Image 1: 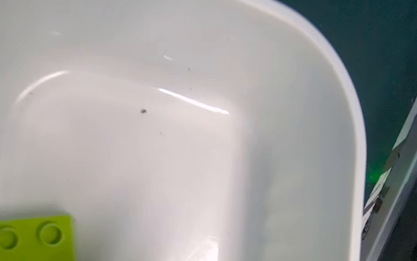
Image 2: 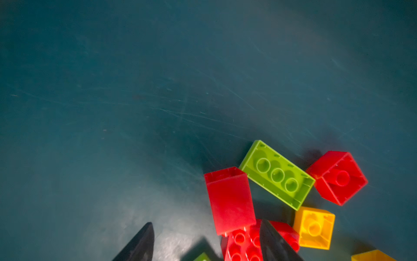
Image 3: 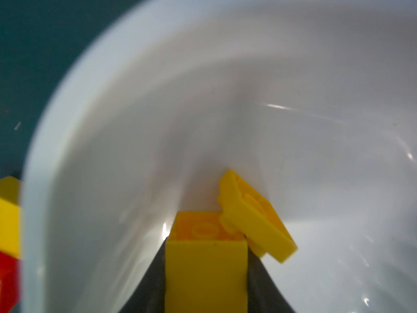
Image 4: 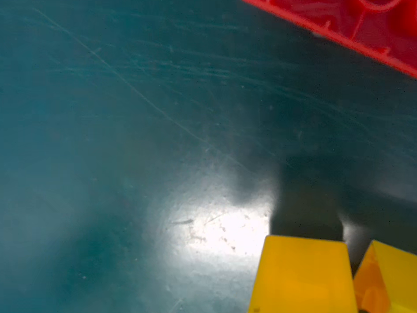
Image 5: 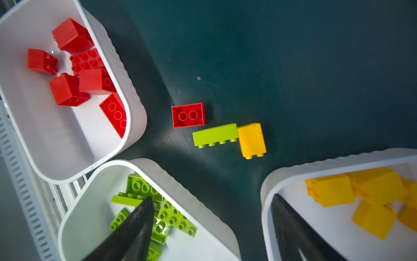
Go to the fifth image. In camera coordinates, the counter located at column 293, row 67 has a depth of 22 centimeters.
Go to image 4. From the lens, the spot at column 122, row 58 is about 12 centimeters away.
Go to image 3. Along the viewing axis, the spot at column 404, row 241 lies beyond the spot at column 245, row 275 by 3 centimeters.
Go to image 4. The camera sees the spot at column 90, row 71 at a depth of 12 centimeters.
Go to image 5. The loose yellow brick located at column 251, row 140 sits 20 centimeters from the camera.
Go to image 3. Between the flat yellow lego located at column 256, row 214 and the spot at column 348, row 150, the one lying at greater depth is the spot at column 348, row 150.
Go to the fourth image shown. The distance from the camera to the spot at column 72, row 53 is 12 centimeters.
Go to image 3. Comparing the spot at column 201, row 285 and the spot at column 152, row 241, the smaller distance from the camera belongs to the spot at column 201, row 285.
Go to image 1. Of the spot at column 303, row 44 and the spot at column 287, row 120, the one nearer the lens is the spot at column 303, row 44.
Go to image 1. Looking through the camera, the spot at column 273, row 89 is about 16 centimeters away.
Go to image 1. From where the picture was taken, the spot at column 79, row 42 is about 13 centimeters away.
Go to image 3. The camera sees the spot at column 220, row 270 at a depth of 7 centimeters.
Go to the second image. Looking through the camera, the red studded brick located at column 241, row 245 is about 13 centimeters away.
